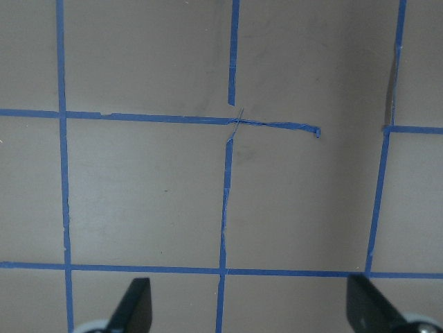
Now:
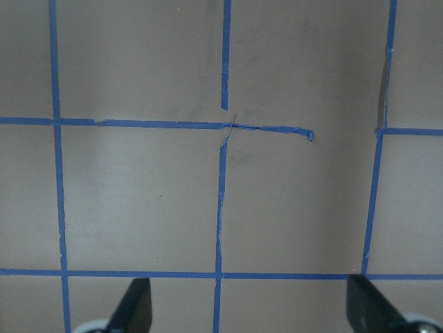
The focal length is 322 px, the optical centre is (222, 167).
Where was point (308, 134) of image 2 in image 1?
[315, 131]
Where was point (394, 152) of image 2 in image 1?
[401, 151]
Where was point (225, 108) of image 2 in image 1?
[232, 103]
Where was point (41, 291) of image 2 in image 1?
[44, 284]
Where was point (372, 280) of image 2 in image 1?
[374, 279]
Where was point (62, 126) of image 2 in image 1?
[68, 119]
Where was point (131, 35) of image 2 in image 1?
[138, 28]
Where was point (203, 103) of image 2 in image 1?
[210, 98]
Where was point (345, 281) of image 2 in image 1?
[345, 280]
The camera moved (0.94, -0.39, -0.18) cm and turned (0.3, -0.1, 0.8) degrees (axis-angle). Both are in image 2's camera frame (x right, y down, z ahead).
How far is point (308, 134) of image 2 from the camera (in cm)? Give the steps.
Match in image 1: (315, 131)
Lens distortion: small
Corrected for the turn = (315, 131) rotated by (-0.3, 0.1, -0.8) degrees = (315, 131)
Parallax in x = 315 - 308 = 7 px, too small to triangulate
Depth: about 48.3 cm
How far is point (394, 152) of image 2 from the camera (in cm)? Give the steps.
Match in image 1: (401, 151)
Lens distortion: small
Corrected for the turn = (401, 151) rotated by (-0.3, 0.1, -0.8) degrees = (401, 150)
Parallax in x = 401 - 394 = 7 px, too small to triangulate
Depth: about 49.2 cm
